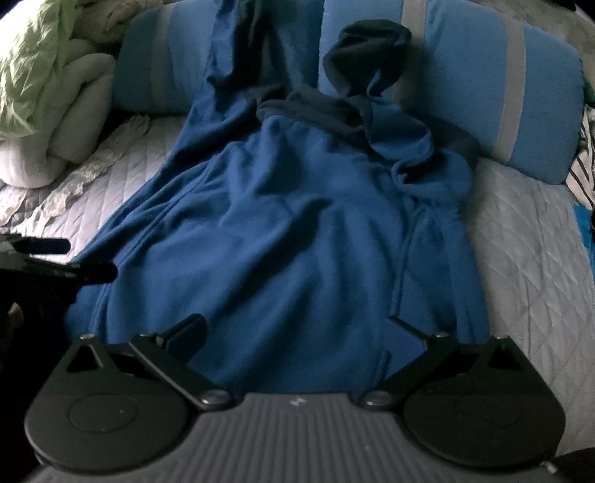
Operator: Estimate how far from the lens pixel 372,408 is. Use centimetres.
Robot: About 5.3 centimetres from the camera.
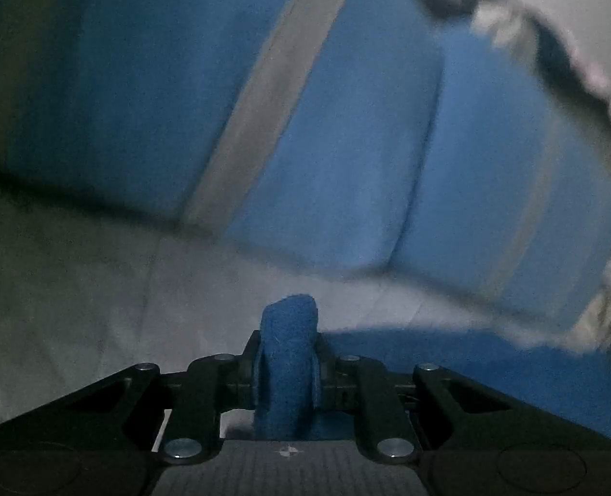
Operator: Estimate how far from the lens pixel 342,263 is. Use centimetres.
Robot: About 34.1 centimetres from the camera.
